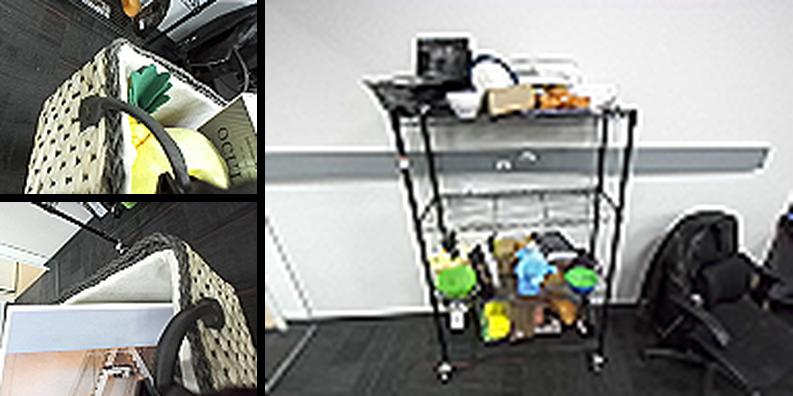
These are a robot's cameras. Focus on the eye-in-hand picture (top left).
line length the floor at <15, 66> to pixel <145, 21>: 72.9cm
pixel <58, 46> ↔ pixel <93, 52> distance: 21.8cm
camera range to the floor at <15, 66>: 86.3cm
pixel <58, 46> depth (from camera): 103.4cm
